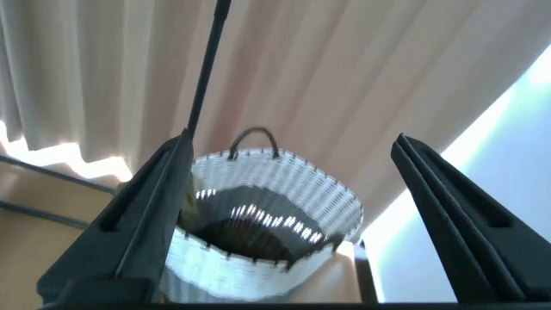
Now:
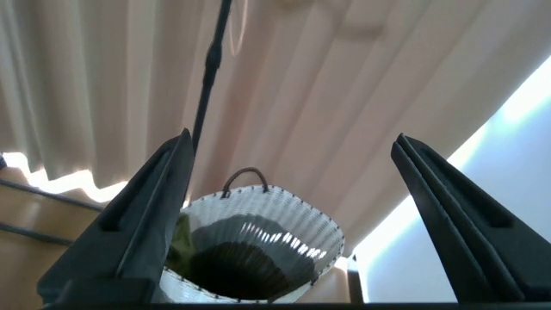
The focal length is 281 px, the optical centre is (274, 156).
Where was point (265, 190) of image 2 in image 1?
[275, 156]
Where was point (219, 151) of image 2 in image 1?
[222, 119]
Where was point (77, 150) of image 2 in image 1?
[62, 119]
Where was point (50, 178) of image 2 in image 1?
[31, 148]
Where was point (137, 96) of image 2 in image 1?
[134, 51]
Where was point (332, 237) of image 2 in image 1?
[348, 209]
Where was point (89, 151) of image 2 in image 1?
[77, 122]
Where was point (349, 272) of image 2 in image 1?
[357, 261]
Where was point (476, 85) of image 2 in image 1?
[502, 43]
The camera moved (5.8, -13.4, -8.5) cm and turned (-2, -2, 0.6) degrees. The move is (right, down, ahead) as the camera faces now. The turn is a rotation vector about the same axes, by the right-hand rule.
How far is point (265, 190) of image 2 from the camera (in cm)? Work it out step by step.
Same point in image 1: (275, 156)
Lens distortion: small
Without the rotation = (275, 156) rotated by (2, 2, -0.6) degrees = (285, 146)
Shift in y = 146 − 190 = -44 px
Pixels from centre = 146 − 156 = -10 px
Depth = (focal length × move down − pixels from centre × move ahead) ÷ shift = (281 × (-13.4) − (-10) × (-8.5)) ÷ (-44) = (-3765.4 − 85) ÷ (-44) = -3850.4 ÷ (-44) = 87.5 cm
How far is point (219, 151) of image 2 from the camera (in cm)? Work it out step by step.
Same point in image 1: (222, 119)
Lens distortion: small
Without the rotation = (222, 119) rotated by (2, 2, -0.6) degrees = (231, 110)
Shift in y = 110 − 151 = -41 px
Pixels from centre = 110 − 156 = -46 px
Depth = (focal length × move down − pixels from centre × move ahead) ÷ shift = (281 × (-13.4) − (-46) × (-8.5)) ÷ (-41) = (-3765.4 − 391) ÷ (-41) = -4156.4 ÷ (-41) = 101.4 cm
